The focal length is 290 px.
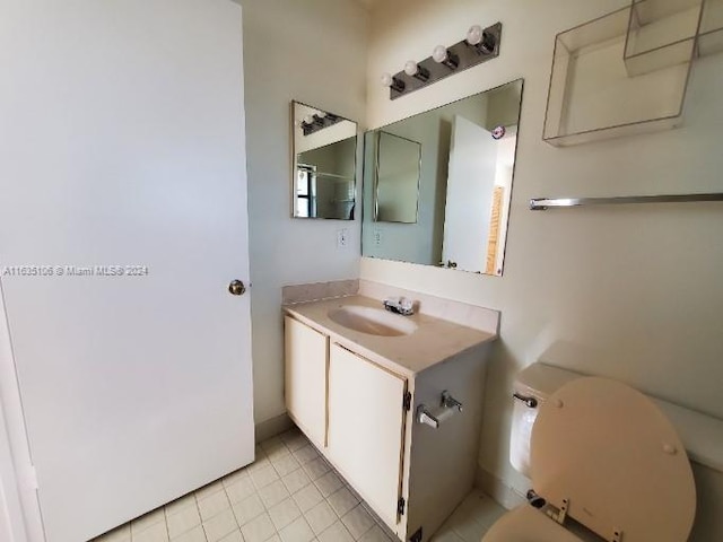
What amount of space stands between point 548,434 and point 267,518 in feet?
3.96

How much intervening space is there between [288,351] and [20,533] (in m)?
1.11

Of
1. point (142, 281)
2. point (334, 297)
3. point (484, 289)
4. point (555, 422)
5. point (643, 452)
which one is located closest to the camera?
point (643, 452)

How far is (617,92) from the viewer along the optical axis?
3.10ft

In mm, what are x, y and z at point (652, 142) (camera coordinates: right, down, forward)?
(910, -401, 894)

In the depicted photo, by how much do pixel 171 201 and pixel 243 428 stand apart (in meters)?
1.14

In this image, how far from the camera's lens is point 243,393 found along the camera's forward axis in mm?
1432

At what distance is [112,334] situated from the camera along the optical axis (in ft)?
3.58

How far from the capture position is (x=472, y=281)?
1369 millimetres

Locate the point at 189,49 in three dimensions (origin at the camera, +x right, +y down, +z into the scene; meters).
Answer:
(-0.68, -0.87, 1.12)

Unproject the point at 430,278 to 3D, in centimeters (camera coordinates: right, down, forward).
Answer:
(38, 4, 156)

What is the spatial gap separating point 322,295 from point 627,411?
1.43 metres

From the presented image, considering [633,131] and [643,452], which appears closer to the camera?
[643,452]

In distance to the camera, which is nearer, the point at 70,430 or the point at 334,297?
the point at 70,430

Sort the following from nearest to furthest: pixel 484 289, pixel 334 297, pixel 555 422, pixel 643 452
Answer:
1. pixel 643 452
2. pixel 555 422
3. pixel 484 289
4. pixel 334 297

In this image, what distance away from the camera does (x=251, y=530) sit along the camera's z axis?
1.20m

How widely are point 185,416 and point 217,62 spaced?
1532 mm

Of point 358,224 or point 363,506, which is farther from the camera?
point 358,224

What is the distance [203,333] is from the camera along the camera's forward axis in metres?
1.28

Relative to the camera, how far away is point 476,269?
4.45 ft

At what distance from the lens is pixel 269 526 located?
4.00ft

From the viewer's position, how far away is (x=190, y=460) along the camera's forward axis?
1319mm

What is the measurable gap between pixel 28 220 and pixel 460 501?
79.8 inches
